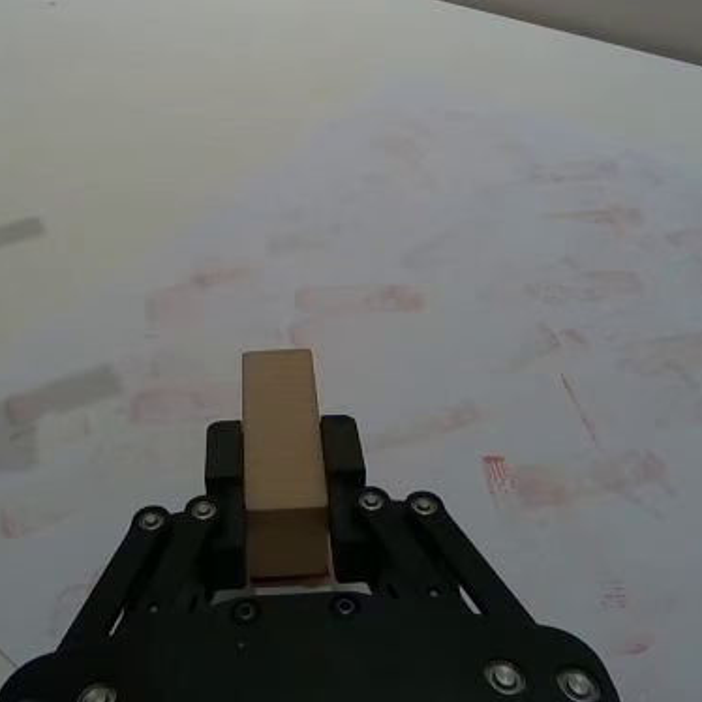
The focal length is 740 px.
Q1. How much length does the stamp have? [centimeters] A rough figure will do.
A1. 5 cm.

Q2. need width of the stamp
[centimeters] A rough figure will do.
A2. 2 cm.

